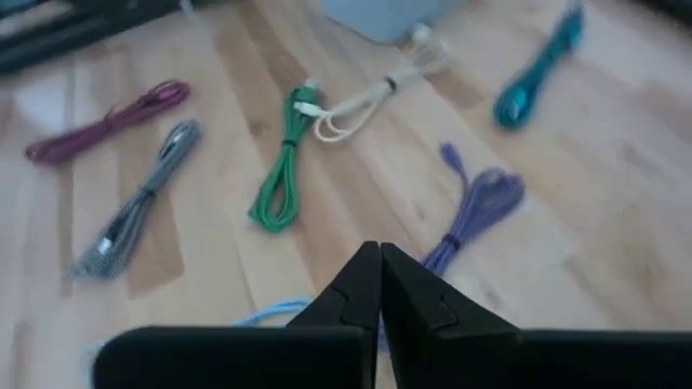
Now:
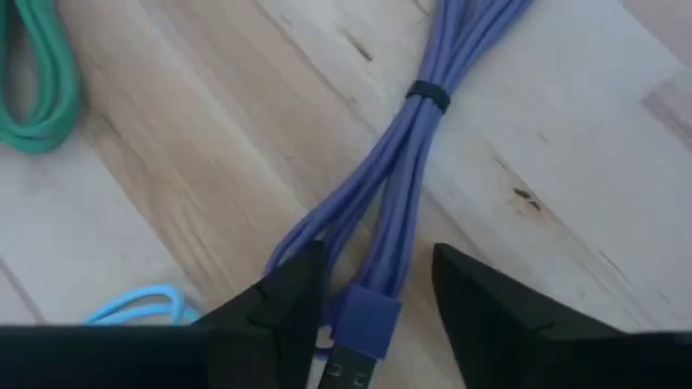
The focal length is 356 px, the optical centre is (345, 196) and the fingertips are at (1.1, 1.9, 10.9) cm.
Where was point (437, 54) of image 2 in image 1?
[459, 223]
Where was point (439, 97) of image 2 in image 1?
[456, 244]
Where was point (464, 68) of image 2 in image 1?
[471, 233]
